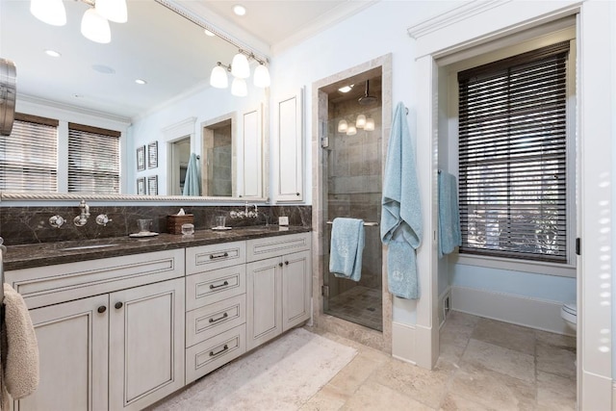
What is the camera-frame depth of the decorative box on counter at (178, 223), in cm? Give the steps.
Edges: (166, 223), (193, 223)
Real size across the line of sight: about 20.1 cm
Size in the image = 193 - 166 = 27 px
Focal length: about 270 px
Depth = focal length * real size / size in the image = 270 * 20.1 / 27 = 201.0 cm
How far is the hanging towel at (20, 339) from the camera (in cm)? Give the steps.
Edges: (8, 283), (7, 410)
Real size across the line of sight: about 32.0 cm
Size in the image = sqrt((8 - 7)^2 + (410 - 283)^2) = 127 px
Depth = focal length * real size / size in the image = 270 * 32.0 / 127 = 68.0 cm
